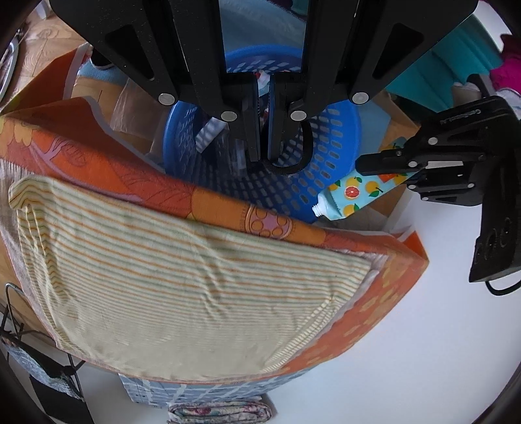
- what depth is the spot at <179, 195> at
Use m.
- The range from the camera to the spot at <179, 195> is 0.158m.
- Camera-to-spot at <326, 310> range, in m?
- The estimated depth of the spot at <326, 310> from the camera is 0.312m.
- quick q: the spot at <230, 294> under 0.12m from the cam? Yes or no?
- No.
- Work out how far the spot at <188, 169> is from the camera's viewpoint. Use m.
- In camera coordinates, the spot at <188, 169> has a depth of 0.256m.
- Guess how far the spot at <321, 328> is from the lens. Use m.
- The camera's distance to the spot at <321, 328> comes out to 0.379m.
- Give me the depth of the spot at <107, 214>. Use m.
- The estimated depth of the spot at <107, 214> from the camera is 0.137m.
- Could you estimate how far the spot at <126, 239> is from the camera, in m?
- Looking through the camera, the spot at <126, 239> is about 0.154m away.
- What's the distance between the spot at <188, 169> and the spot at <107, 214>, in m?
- The spot at <188, 169> and the spot at <107, 214> sit about 0.137m from each other.
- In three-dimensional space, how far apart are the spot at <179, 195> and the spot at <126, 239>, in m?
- The distance of the spot at <179, 195> from the spot at <126, 239> is about 0.070m.
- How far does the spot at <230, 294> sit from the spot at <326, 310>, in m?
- The straight-line distance between the spot at <326, 310> and the spot at <230, 294> is 0.192m.
